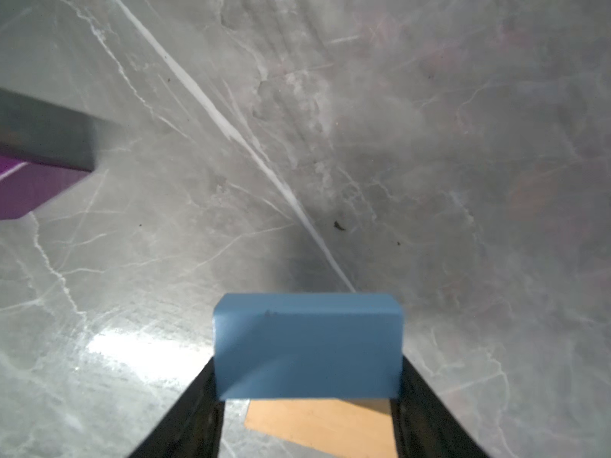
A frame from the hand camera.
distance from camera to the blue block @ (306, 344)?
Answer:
About 7.9 cm
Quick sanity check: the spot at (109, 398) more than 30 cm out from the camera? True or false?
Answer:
False
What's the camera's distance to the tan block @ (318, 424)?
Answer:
About 12.0 cm
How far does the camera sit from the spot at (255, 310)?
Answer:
About 7.8 cm
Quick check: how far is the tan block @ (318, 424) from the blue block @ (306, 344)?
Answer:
About 6.6 cm
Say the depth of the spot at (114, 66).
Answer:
About 11.4 cm
